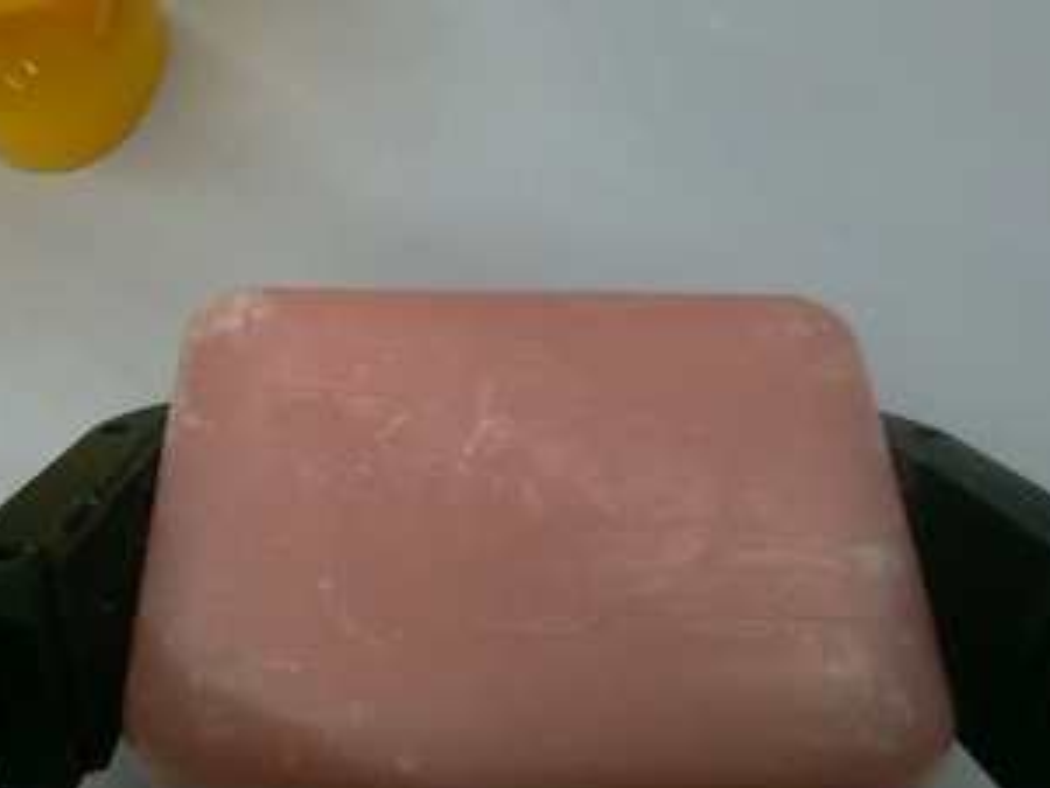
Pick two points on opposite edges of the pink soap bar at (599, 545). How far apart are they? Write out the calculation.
Physical size ≈ 7.3 cm
Opposite edges: (153, 541), (913, 549)
Size in pixels = √((913 − 153)² + (549 − 541)²) = 760 px
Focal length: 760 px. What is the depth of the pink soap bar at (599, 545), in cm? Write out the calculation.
Distance = focal length × physical size / size in pixels = 760 × 7.3 / 760 = 7.3 cm
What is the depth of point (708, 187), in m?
0.127
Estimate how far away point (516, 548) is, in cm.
7.0
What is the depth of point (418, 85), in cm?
13.6
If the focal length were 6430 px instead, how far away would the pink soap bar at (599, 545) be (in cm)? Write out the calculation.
Distance = focal length × physical size / size in pixels = 6430 × 7.3 / 760 = 61.8 cm
